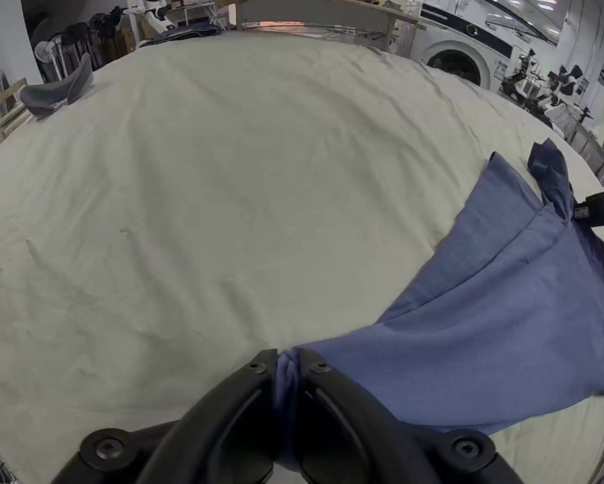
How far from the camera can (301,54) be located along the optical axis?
16.79 inches

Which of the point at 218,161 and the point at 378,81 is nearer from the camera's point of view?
the point at 218,161

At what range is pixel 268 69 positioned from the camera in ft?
1.102

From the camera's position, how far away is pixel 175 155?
19.2 centimetres

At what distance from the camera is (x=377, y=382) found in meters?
0.134

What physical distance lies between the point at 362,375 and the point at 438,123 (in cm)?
34.9

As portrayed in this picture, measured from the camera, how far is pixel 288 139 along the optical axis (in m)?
0.218

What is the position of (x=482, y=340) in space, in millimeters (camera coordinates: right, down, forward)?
(148, 78, 150)

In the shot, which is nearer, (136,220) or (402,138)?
(136,220)

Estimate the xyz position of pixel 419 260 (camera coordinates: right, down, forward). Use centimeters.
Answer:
(8.6, 1.3, 16.4)

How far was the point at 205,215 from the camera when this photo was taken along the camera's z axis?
161 mm

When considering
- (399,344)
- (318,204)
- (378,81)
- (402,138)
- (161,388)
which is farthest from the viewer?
(378,81)

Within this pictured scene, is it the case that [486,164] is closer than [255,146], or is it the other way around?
[255,146]

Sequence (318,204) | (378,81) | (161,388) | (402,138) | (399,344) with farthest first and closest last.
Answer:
1. (378,81)
2. (402,138)
3. (318,204)
4. (399,344)
5. (161,388)

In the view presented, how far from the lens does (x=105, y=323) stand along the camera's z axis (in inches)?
4.34

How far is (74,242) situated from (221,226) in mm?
127

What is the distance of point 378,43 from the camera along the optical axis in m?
0.994

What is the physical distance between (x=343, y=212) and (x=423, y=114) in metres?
0.264

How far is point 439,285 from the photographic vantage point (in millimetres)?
169

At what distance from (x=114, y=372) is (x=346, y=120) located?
30.9 cm

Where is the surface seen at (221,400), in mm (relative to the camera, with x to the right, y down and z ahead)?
(-31, 63, 79)

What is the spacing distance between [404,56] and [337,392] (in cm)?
153.2

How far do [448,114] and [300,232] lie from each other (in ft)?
1.208
